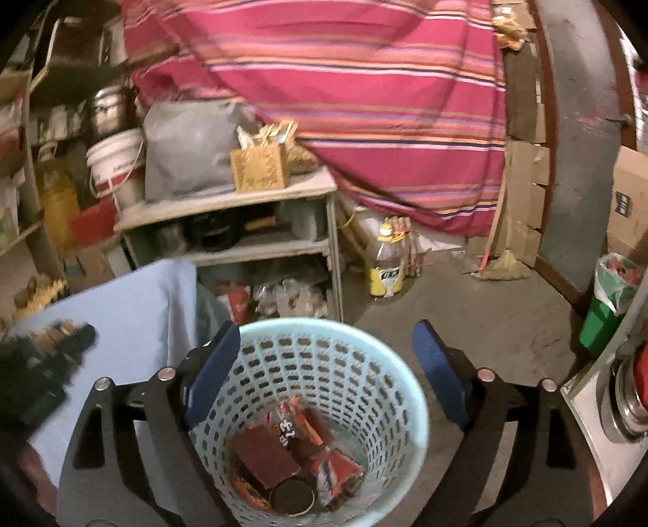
What depth does the camera see point (459, 135) at?
around 0.925 metres
What depth does the camera see point (346, 143) at?
around 0.922 metres
What depth does the camera see point (433, 207) at?
around 1.104 metres
What depth does the camera see point (432, 116) at?
around 0.880 metres
What depth does the camera see point (260, 120) at?
around 0.870 metres
What depth does the camera see point (278, 446) at?
around 0.245 metres
Estimate depth: point (206, 73).
around 0.756 metres
